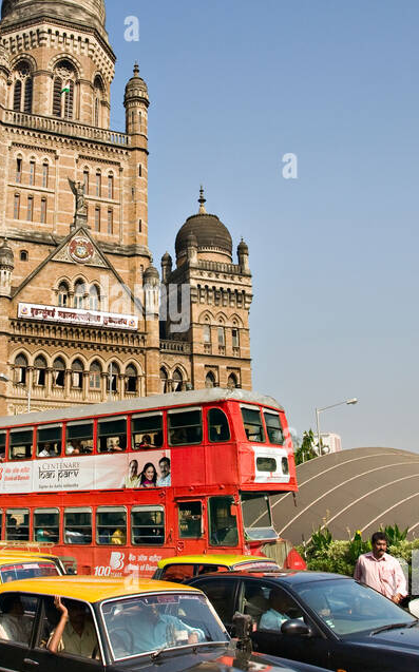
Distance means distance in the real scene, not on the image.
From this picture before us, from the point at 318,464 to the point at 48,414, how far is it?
23.1 metres

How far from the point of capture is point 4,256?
4707 cm

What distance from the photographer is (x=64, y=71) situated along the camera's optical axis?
5786cm

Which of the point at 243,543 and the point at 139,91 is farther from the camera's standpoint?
the point at 139,91

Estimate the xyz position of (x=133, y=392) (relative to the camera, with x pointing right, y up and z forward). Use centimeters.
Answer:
(-517, -381, 4884)

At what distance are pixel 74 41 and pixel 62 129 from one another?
28.1ft

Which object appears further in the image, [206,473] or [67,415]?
[67,415]

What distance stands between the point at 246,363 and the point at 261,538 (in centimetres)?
3711

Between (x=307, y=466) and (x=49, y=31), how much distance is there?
39.4 m

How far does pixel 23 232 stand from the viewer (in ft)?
168

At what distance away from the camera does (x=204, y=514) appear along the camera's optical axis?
16.9 meters

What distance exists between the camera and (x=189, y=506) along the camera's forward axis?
17.2 meters

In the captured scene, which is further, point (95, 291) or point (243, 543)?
point (95, 291)

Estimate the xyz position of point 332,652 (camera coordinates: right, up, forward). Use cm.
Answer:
(135, -353, 828)

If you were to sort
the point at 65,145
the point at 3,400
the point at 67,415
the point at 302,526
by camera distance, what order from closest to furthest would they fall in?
the point at 67,415 → the point at 302,526 → the point at 3,400 → the point at 65,145

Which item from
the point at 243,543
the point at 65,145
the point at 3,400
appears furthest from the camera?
the point at 65,145

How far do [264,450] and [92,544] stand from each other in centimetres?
531

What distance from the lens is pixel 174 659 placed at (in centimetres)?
659

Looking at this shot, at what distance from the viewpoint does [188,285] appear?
54.5 metres

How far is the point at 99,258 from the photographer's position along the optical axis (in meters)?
51.5

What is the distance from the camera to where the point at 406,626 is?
9016mm

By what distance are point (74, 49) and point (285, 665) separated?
58333 millimetres

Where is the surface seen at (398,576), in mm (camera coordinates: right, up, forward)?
(2963, -3825, 11943)
